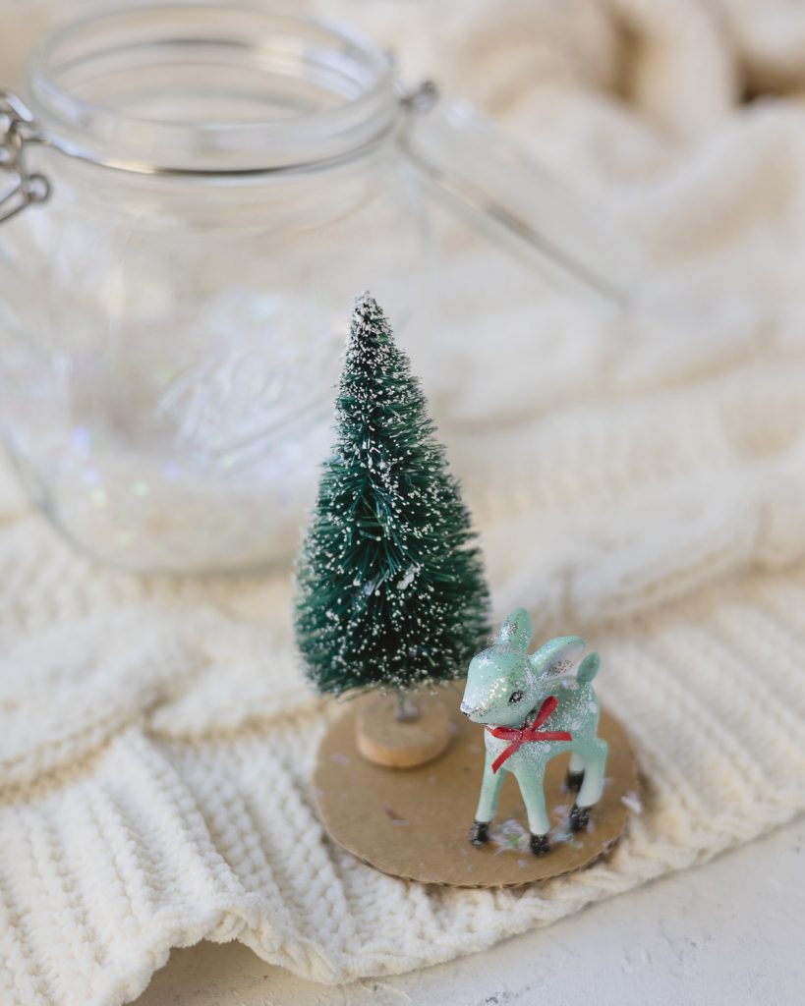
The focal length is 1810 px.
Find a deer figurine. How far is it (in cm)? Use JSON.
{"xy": [536, 724], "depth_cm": 39.7}
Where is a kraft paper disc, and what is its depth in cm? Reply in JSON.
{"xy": [447, 806], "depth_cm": 42.4}
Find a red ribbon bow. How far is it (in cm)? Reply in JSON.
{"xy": [528, 732], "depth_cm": 39.6}
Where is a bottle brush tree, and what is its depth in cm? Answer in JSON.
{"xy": [385, 536], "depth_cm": 40.1}
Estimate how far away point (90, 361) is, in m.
0.535
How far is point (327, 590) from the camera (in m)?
0.411
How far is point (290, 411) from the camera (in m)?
0.514
